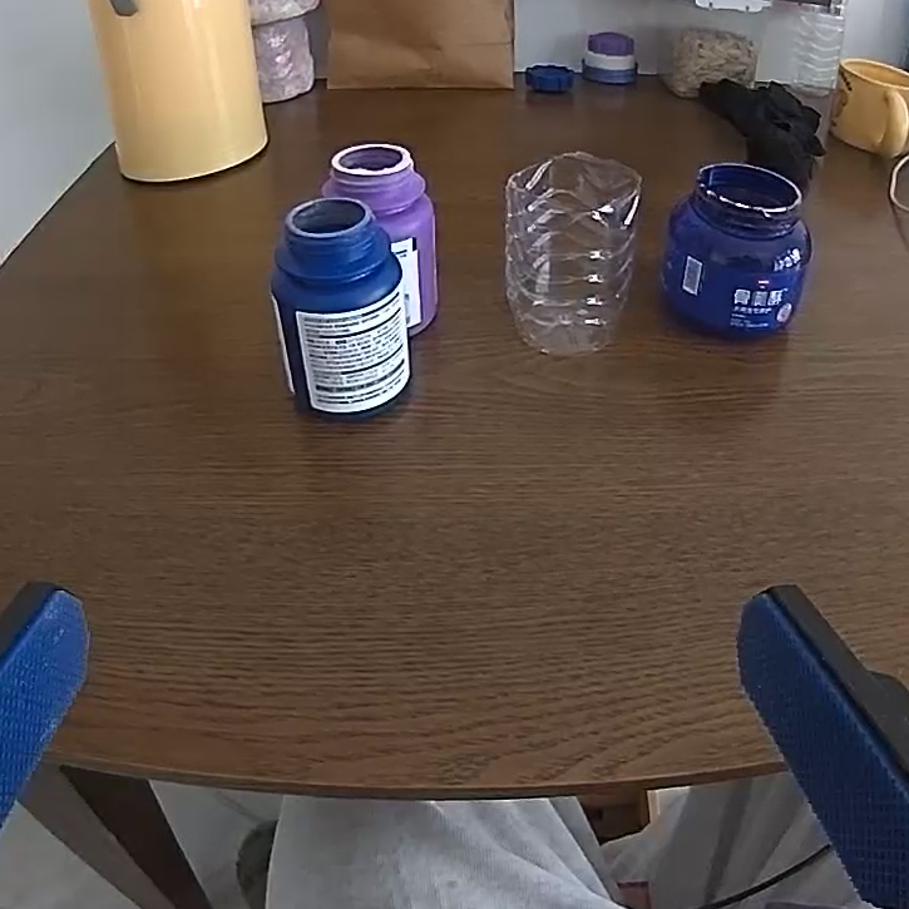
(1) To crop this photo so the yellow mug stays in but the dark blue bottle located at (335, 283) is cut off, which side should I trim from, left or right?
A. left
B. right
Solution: A. left
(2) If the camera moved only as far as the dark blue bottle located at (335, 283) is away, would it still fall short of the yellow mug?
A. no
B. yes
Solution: B. yes
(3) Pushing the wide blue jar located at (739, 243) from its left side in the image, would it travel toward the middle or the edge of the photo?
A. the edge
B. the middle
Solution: A. the edge
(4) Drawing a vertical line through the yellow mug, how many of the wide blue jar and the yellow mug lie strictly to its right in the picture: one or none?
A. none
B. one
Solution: A. none
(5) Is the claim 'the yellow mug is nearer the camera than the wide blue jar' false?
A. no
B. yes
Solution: B. yes
